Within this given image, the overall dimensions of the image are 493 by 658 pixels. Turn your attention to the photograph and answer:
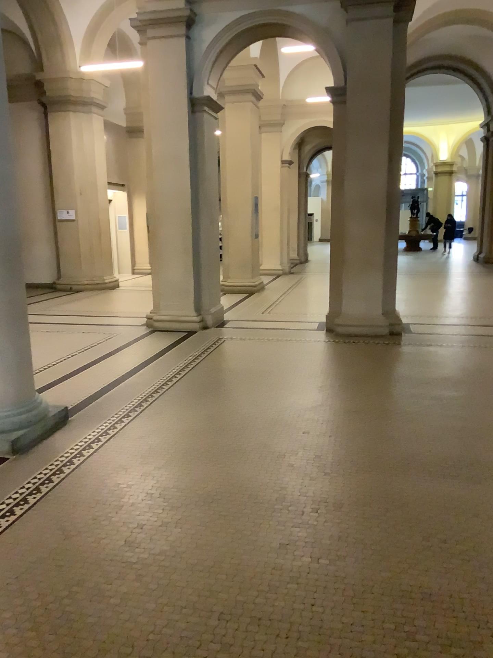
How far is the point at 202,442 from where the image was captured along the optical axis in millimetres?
3812

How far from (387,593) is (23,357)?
9.45 ft

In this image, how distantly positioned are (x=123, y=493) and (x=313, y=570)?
1.23 m

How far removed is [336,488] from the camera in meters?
3.14

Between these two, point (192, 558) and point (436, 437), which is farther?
point (436, 437)

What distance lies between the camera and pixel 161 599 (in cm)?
224

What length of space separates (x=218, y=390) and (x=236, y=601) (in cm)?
269

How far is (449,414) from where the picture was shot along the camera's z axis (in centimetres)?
425

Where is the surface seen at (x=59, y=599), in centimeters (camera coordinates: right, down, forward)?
(-77, 114, 225)

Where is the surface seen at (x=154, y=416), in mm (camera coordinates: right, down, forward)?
(-719, 744, 4285)

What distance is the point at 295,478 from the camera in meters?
3.28

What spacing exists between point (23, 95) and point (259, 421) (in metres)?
3.07

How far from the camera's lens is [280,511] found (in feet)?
9.51

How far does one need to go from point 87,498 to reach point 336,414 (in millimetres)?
2051

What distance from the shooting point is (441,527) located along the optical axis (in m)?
2.73

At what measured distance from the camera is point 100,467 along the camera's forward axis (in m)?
3.44

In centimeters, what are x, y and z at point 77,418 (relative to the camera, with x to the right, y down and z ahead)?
(-131, 76, 424)

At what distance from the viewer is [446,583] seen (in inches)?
91.4

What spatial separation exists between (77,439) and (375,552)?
225 cm
